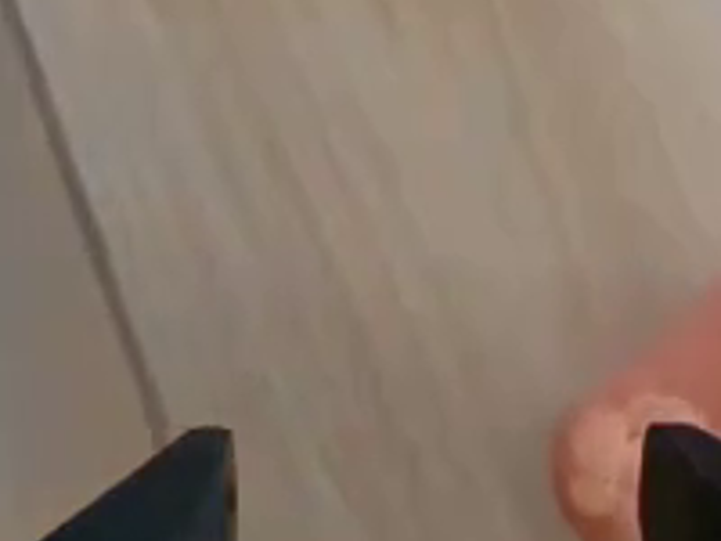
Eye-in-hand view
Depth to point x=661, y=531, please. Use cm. It's 10.1 cm away.
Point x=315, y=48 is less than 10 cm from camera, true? No.
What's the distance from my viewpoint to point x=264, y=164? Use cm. 15.2 cm from the camera.
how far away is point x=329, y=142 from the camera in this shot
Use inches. Its depth is about 6.1 in.
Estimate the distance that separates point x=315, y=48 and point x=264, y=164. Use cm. ~2.0 cm
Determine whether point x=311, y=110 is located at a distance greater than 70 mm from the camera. Yes.
